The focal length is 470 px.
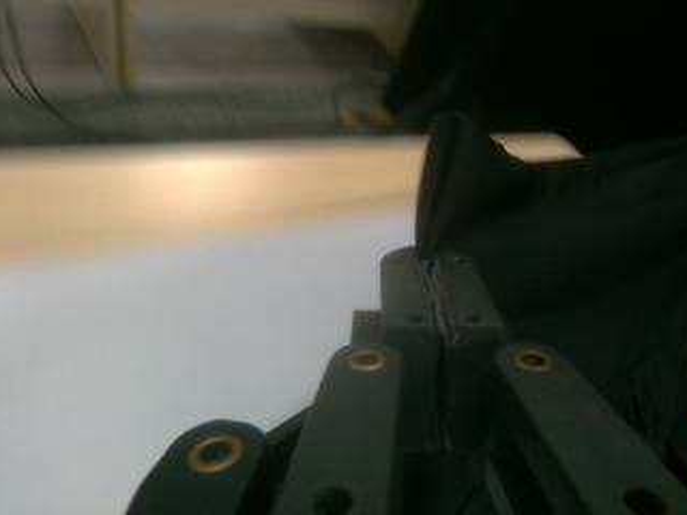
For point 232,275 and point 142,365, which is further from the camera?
point 232,275

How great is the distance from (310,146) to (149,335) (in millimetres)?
214

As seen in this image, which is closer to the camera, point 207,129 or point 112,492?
point 112,492

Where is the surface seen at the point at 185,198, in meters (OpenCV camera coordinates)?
(-0.098, -0.037, 0.298)

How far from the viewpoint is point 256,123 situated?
1.32 m

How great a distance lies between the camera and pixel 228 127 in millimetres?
1272

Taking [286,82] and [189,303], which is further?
[286,82]

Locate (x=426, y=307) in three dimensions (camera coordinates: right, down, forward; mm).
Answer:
(16, 9, 86)

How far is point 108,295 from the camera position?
0.24 m

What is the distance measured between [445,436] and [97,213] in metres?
0.25

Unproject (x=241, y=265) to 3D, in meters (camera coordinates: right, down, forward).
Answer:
(-0.059, 0.004, 0.276)

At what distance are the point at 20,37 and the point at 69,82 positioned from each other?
19.7cm

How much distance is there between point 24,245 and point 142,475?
0.13 meters

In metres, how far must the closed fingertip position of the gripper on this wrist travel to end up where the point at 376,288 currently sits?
0.18

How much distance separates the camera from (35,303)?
227 mm

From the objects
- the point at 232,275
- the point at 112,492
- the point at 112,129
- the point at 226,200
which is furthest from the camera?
the point at 112,129

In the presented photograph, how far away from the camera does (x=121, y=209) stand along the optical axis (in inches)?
10.85

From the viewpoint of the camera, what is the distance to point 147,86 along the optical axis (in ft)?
4.16

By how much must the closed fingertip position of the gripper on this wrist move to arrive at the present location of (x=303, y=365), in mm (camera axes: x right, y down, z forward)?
(-39, 50, 136)

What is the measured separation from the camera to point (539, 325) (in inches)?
7.52

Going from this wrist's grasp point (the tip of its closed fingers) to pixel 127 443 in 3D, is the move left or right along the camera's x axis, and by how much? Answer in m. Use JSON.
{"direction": "left", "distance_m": 0.109}

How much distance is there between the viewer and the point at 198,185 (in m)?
0.31

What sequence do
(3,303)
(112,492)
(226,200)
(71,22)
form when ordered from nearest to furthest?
(112,492) → (3,303) → (226,200) → (71,22)

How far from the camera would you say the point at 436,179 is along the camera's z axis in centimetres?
13.8

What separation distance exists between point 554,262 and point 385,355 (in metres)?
0.14

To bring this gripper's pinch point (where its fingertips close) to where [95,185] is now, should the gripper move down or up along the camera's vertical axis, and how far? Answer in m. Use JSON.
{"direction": "up", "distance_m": 0.050}

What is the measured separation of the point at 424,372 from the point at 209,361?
177 mm
